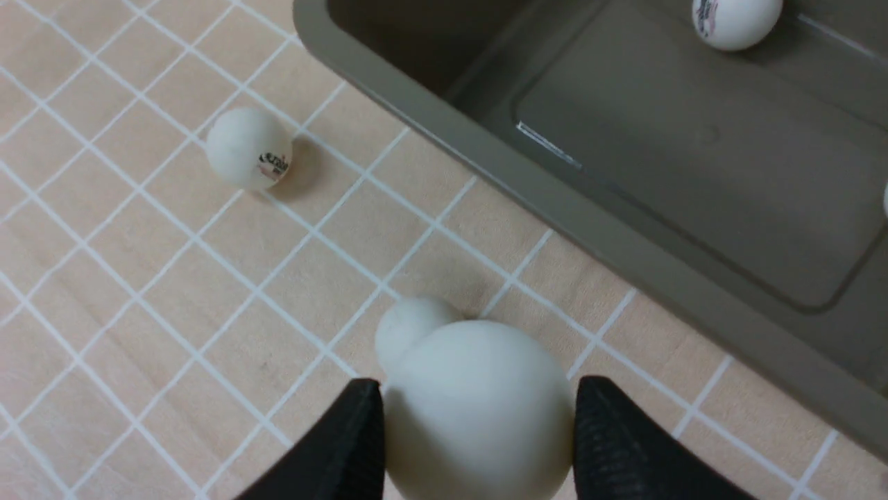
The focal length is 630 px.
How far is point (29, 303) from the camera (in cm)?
32.2
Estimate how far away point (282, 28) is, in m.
0.373
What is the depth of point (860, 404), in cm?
17.0
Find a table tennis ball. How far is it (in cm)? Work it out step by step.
Pixel: (248, 139)
Endpoints: (206, 148), (291, 148)
Span in the image = 291 - 206 = 85 px
Real span ~ 4.0 cm
Depth = focal length * real span / span in the image = 630 * 4.0 / 85 = 29.6 cm
